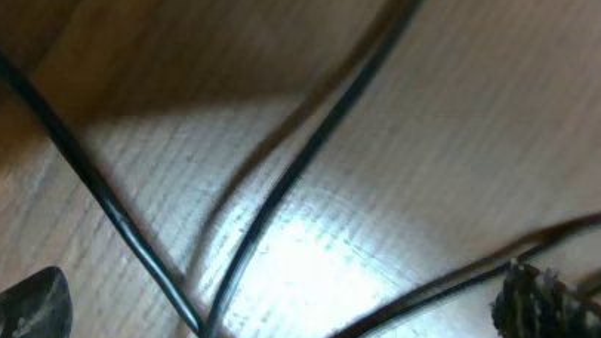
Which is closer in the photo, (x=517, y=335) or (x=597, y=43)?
(x=517, y=335)

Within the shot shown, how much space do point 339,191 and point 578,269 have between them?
0.121 meters

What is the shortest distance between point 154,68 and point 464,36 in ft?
0.335

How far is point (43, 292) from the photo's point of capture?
0.295 ft

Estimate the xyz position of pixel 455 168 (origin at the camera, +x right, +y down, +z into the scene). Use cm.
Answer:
(5.5, 0.0, 17.5)

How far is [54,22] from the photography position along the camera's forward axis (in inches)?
4.68

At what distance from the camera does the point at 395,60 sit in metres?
0.156

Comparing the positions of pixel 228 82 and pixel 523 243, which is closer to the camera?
pixel 228 82

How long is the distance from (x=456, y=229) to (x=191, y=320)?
10.0 centimetres

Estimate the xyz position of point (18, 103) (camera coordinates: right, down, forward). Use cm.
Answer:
(-7.4, -1.7, 12.1)

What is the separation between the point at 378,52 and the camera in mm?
152

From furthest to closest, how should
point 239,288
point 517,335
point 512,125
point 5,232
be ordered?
point 512,125 → point 239,288 → point 5,232 → point 517,335

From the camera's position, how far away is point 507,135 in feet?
0.589

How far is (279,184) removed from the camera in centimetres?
15.3

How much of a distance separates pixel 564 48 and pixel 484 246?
80 mm

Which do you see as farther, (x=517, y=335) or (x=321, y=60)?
(x=321, y=60)

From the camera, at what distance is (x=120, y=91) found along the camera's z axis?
129mm

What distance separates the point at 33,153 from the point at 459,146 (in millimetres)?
137

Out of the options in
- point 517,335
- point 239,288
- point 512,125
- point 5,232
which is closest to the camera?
point 517,335

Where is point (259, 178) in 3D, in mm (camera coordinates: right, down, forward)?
(-13, 3, 150)

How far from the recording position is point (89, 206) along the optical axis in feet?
0.440

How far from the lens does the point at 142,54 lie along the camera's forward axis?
5.05 inches

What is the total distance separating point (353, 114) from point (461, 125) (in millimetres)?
43
